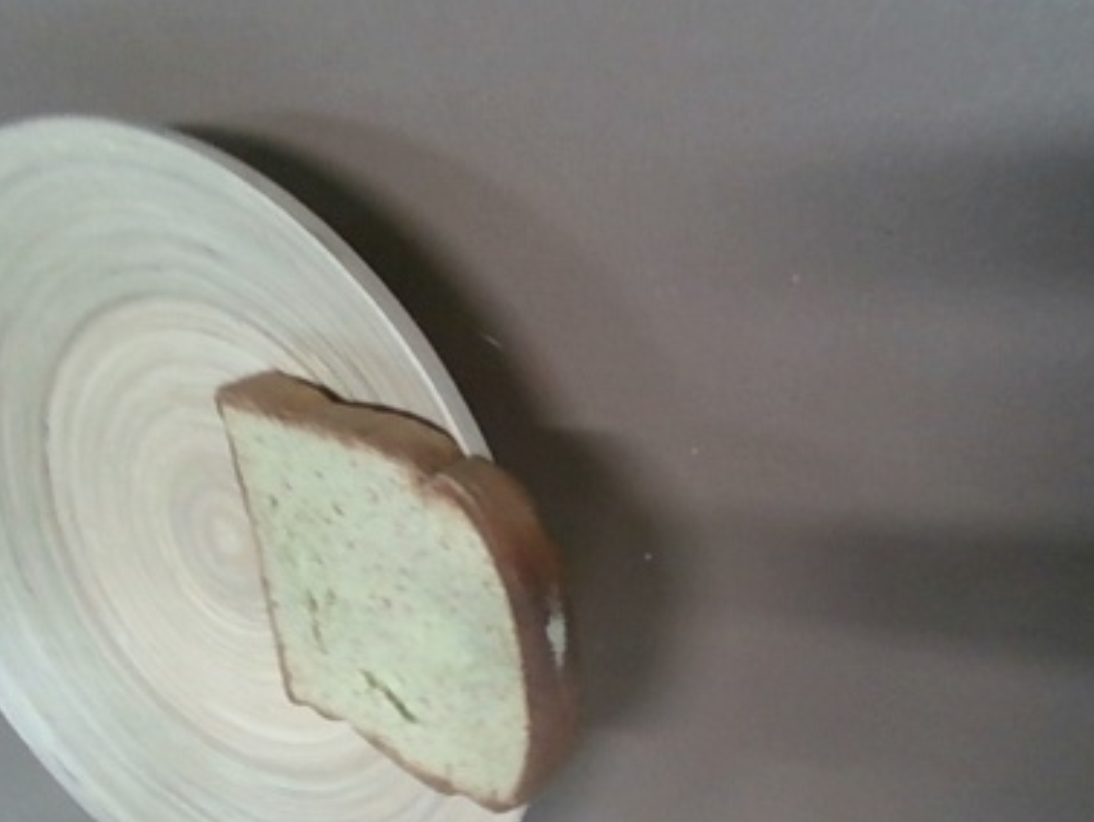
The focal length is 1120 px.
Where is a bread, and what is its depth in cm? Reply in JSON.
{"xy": [409, 565], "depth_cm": 30.5}
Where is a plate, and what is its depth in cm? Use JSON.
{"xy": [94, 273], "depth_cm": 37.7}
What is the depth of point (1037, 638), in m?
0.29
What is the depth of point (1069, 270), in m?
0.25
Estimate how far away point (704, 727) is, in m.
0.35
